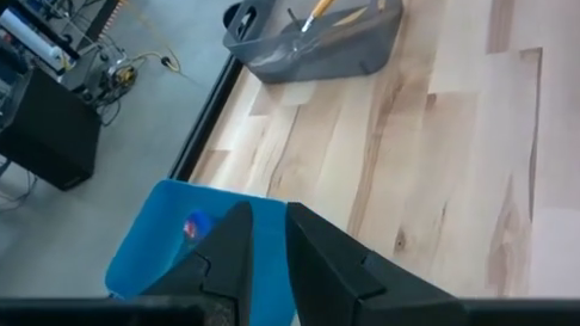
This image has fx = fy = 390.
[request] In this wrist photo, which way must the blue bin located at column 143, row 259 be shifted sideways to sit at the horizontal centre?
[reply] Right
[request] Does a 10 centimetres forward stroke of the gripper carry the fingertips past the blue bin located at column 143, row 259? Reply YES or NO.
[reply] NO
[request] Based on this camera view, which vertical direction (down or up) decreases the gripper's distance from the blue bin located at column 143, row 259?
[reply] Down
